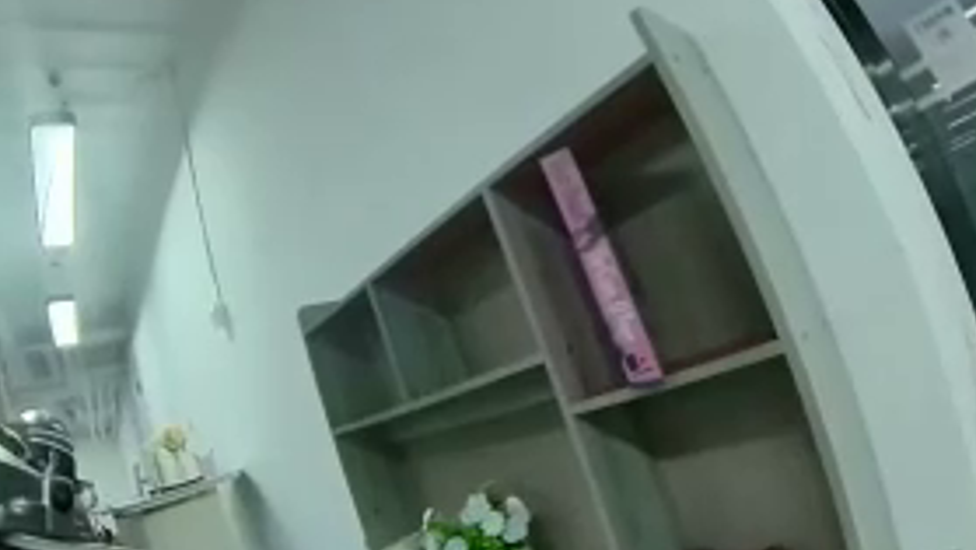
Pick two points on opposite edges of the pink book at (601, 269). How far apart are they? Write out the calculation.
Physical size ≈ 24.6 cm
Edges: (553, 152), (649, 385)
Apparent size = sqrt((649 - 553)^2 + (385 - 152)^2) = 252 px
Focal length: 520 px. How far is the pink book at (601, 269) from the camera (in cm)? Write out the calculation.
Distance from the camera = focal length * physical size / apparent size = 520 * 24.6 / 252 = 50.8 cm
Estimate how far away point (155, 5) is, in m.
1.829
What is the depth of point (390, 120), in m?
0.979
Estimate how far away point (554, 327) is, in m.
0.602
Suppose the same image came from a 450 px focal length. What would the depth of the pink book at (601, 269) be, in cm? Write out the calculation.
Distance from the camera = focal length * physical size / apparent size = 450 * 24.6 / 252 = 43.9 cm
